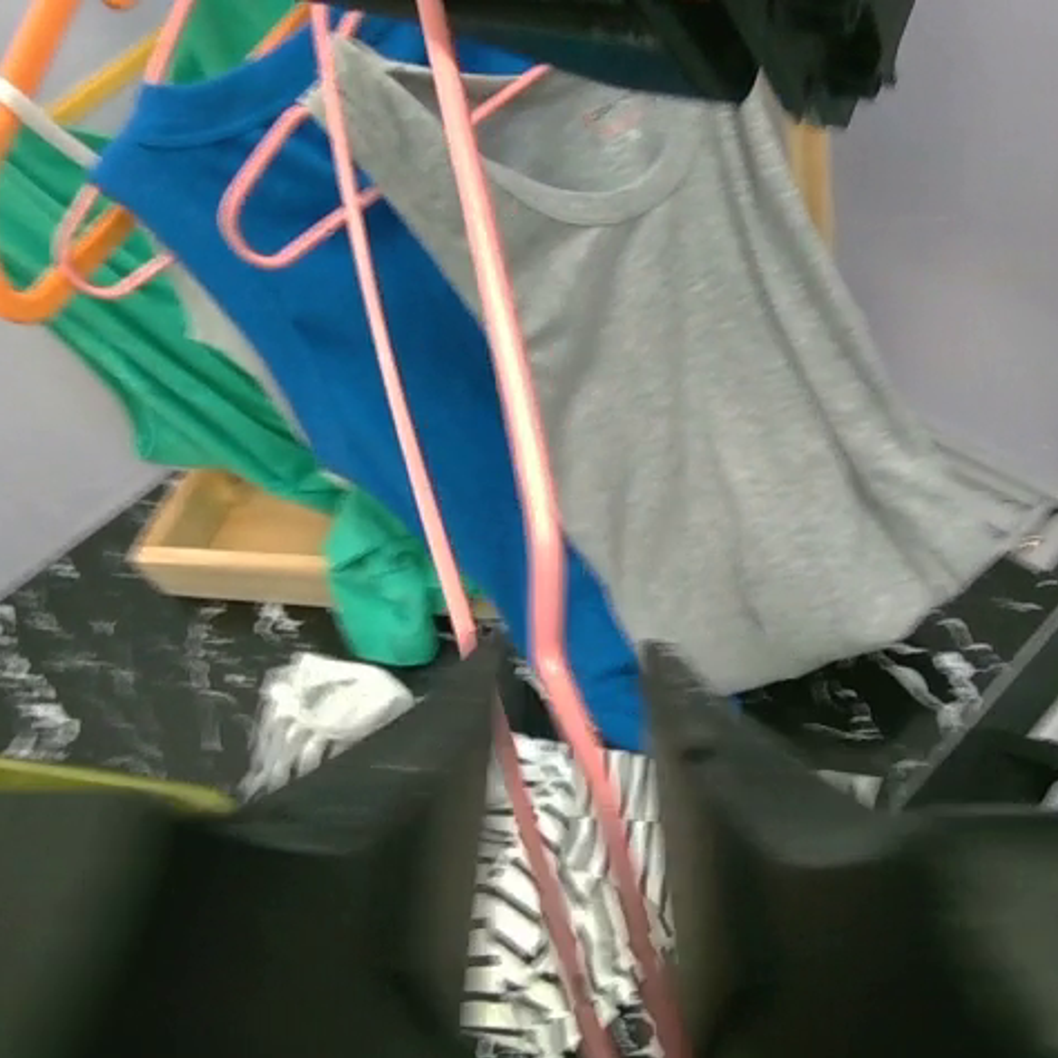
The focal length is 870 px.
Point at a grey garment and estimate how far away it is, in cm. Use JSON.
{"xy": [771, 523], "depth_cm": 50.1}
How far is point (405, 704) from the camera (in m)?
0.572
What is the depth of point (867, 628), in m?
0.494
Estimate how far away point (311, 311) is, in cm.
43.5
